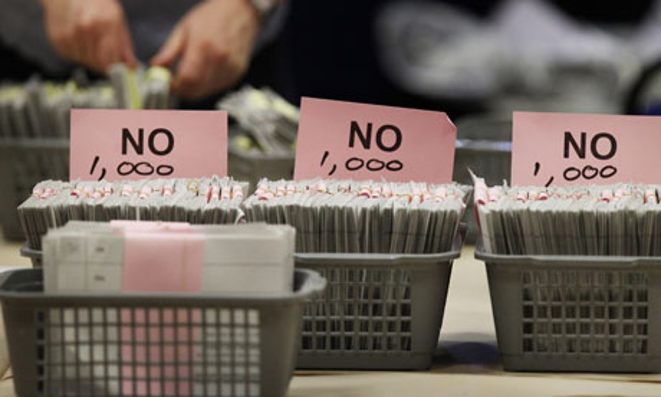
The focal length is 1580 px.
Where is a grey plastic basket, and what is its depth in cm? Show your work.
Pixel: (375, 309)
Edges: (302, 338), (449, 281)
Size in the image = sqrt((449 - 302)^2 + (338 - 281)^2) = 158 px
Actual size: about 18.1 cm
Depth = focal length * actual size / size in the image = 1580 * 18.1 / 158 = 181.0 cm
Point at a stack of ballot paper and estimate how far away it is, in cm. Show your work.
Pixel: (167, 258)
Edges: (43, 258), (290, 258)
Size in the image = 290 - 43 = 247 px
Actual size: about 24.7 cm
Depth = focal length * actual size / size in the image = 1580 * 24.7 / 247 = 158.0 cm
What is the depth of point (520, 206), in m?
1.769
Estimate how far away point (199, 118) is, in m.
1.975
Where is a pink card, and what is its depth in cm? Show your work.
Pixel: (374, 143)
Edges: (299, 137), (453, 148)
Size in the image = sqrt((453 - 299)^2 + (148 - 137)^2) = 154 px
Actual size: about 19.2 cm
Depth = focal length * actual size / size in the image = 1580 * 19.2 / 154 = 197.0 cm
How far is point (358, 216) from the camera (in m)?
1.786
